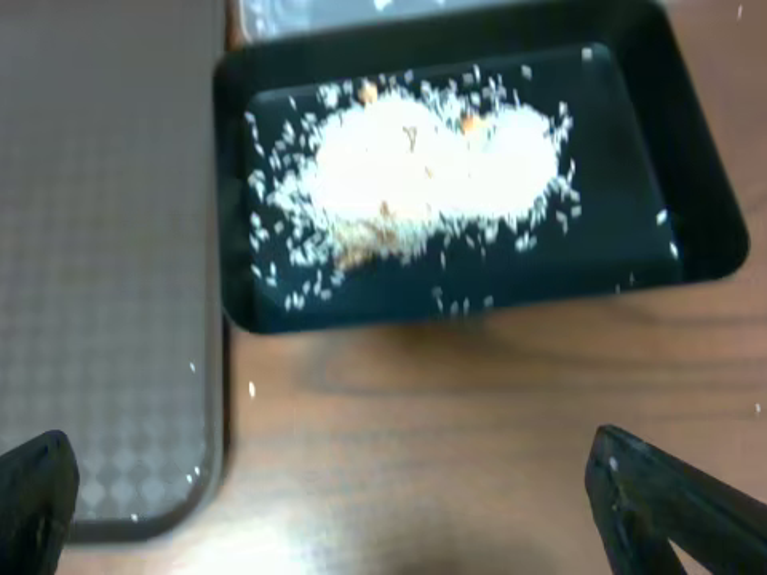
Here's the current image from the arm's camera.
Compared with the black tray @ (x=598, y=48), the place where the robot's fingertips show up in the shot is lower.
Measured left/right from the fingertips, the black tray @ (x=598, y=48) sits 0.18 m right.
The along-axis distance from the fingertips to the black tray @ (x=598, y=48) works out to 0.30 m.
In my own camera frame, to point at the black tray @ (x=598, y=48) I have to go up.
